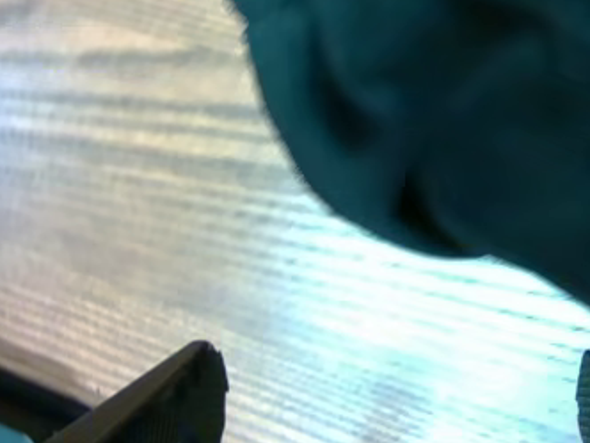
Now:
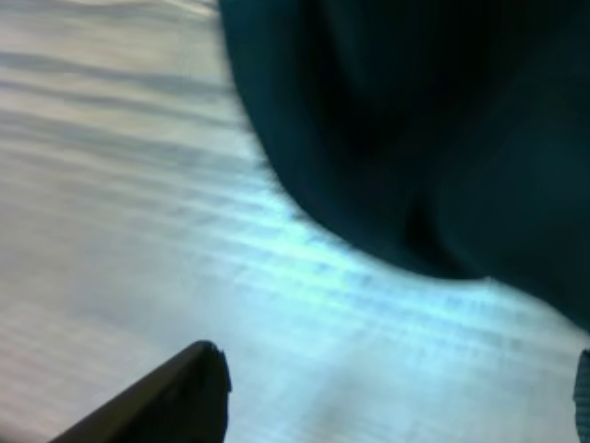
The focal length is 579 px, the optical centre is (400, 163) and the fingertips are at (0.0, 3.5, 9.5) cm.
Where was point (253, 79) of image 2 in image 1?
[279, 98]
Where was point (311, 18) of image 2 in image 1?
[316, 48]
